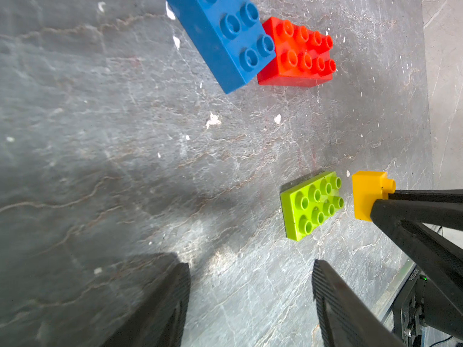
### Would the lime green brick at (311, 202) go between two walls 69 mm apart? True or false?
True

### Tell me the distance from the camera to the blue brick at (216, 12).
94 mm

